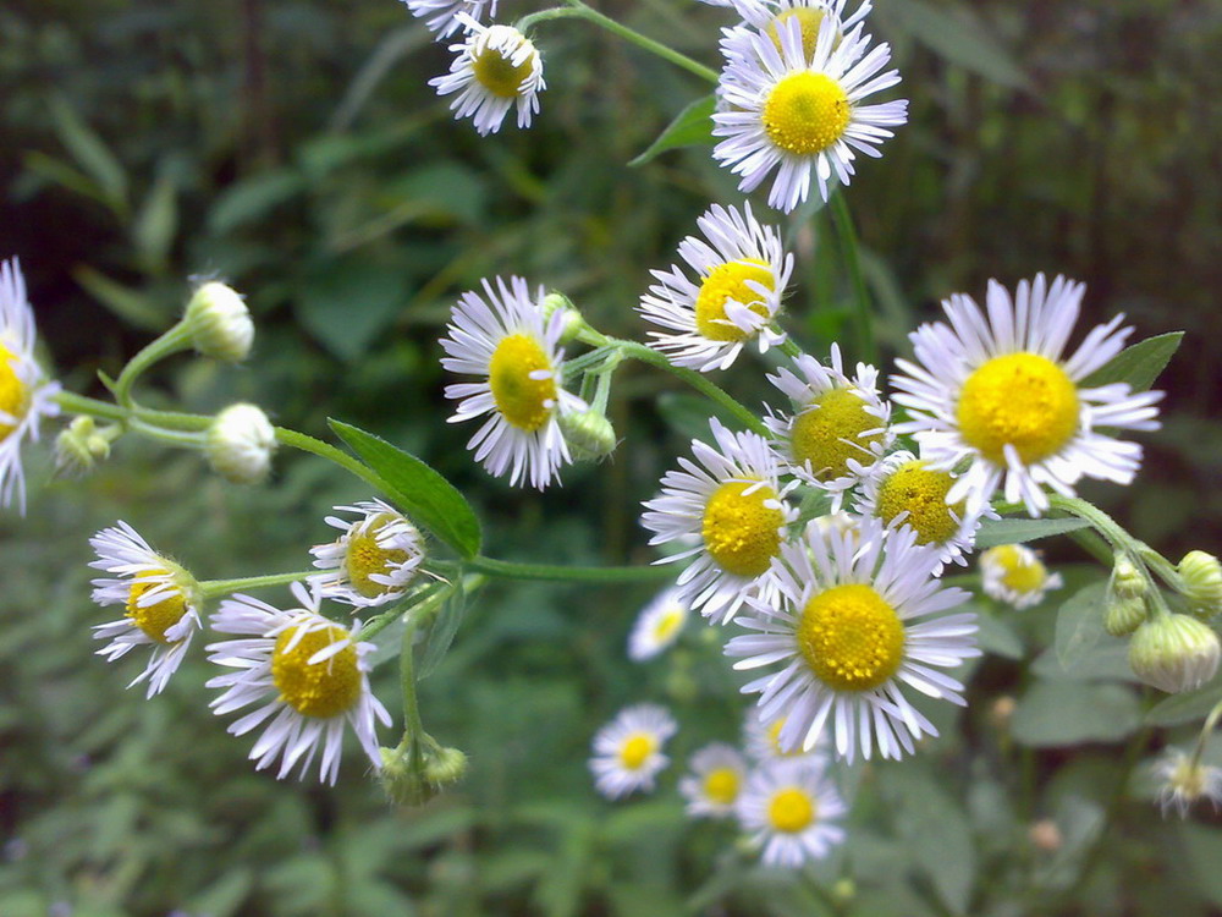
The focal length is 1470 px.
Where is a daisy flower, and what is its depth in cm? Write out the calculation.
Pixel: (1020, 396)
Edges: (901, 360), (1140, 448)
Apparent size = sqrt((1140 - 901)^2 + (448 - 360)^2) = 255 px
Actual size: about 1.6 cm
Distance from the camera = focal length * actual size / apparent size = 1470 * 1.6 / 255 = 9.2 cm
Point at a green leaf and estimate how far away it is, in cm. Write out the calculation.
Pixel: (417, 489)
Edges: (328, 418), (479, 545)
Apparent size = sqrt((479 - 328)^2 + (545 - 418)^2) = 197 px
Actual size: about 1.5 cm
Distance from the camera = focal length * actual size / apparent size = 1470 * 1.5 / 197 = 11.2 cm
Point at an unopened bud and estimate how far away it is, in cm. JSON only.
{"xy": [241, 444], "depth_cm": 9.6}
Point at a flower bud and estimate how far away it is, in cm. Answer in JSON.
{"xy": [219, 323], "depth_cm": 10.1}
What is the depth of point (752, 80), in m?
0.112
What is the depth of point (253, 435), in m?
0.097
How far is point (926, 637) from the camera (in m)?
0.102
